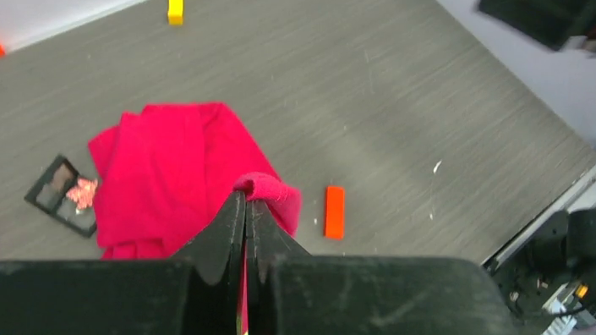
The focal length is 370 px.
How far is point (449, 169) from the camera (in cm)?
60.8
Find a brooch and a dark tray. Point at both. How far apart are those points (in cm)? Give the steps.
Brooch: pixel (84, 193), depth ~ 51.6 cm
Dark tray: pixel (48, 191), depth ~ 47.4 cm
Offset across the image ~ 2.9 cm
Depth offset = 51.6 - 47.4 = 4.2 cm
Straight-line distance = sqrt(offset across the image**2 + depth offset**2) = sqrt(2.9**2 + 4.2**2) = 5.1 cm
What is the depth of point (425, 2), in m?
0.768
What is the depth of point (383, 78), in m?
0.673
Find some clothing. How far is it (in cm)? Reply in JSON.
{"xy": [162, 170], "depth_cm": 51.4}
